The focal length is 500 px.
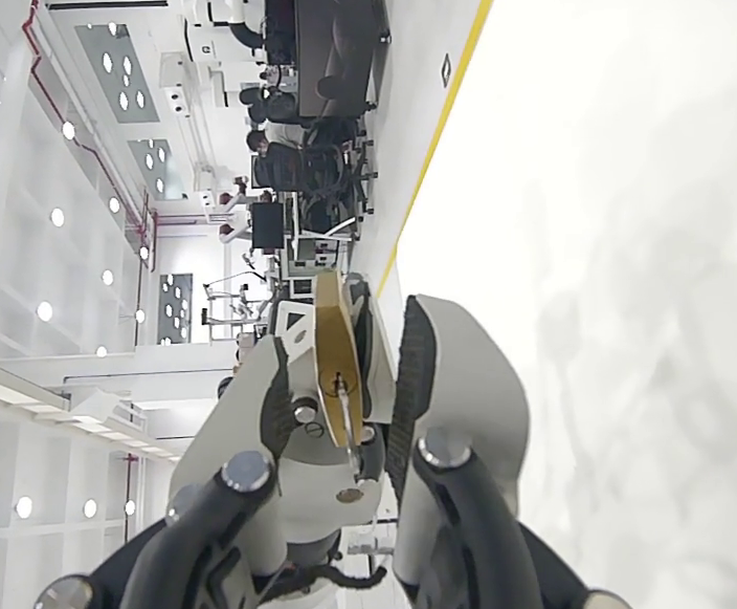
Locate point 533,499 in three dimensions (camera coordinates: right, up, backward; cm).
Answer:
(12.2, -14.1, -37.3)

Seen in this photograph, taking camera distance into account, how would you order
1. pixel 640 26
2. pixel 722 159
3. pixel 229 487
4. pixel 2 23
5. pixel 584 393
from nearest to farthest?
pixel 229 487 < pixel 722 159 < pixel 640 26 < pixel 584 393 < pixel 2 23

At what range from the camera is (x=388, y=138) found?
12.245 ft

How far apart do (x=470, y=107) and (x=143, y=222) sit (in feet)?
21.88

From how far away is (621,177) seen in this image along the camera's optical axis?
0.27 metres

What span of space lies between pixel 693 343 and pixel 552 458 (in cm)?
14.6

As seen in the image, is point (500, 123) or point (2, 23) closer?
point (500, 123)

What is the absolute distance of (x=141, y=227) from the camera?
632.4 cm

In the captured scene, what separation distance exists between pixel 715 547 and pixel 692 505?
0.063 feet

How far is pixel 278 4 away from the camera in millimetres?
3742

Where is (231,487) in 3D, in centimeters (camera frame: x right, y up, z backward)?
(-2.5, -3.4, -8.9)

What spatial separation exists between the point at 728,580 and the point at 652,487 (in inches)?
2.01

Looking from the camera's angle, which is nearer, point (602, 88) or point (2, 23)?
point (602, 88)

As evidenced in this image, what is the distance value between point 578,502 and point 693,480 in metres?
0.10

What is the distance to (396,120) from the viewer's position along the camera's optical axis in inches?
138.47

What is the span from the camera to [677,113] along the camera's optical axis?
23.2 centimetres

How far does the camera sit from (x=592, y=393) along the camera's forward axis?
302 mm

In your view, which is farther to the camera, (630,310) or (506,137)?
(506,137)

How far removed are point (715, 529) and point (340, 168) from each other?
4.68m

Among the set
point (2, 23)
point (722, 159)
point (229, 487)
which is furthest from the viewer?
point (2, 23)

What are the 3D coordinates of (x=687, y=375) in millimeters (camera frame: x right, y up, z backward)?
(140, -31, -232)

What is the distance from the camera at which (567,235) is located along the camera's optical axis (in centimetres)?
32.0

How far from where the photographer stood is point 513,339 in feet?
1.31
